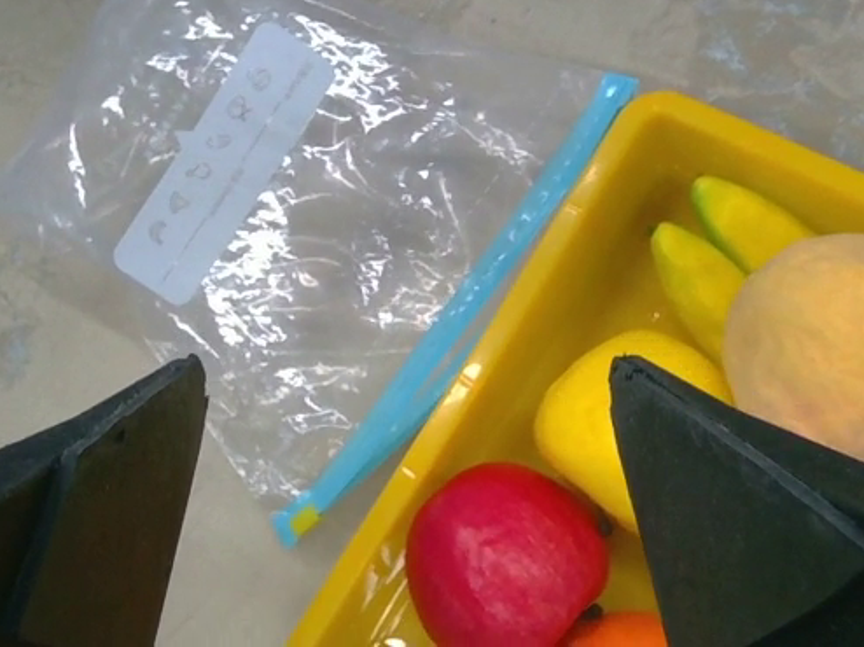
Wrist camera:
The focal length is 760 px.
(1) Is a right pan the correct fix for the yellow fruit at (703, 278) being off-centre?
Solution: Yes
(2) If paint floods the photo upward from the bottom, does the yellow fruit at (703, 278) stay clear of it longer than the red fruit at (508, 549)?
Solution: Yes
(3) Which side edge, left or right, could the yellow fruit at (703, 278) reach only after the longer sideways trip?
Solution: Left
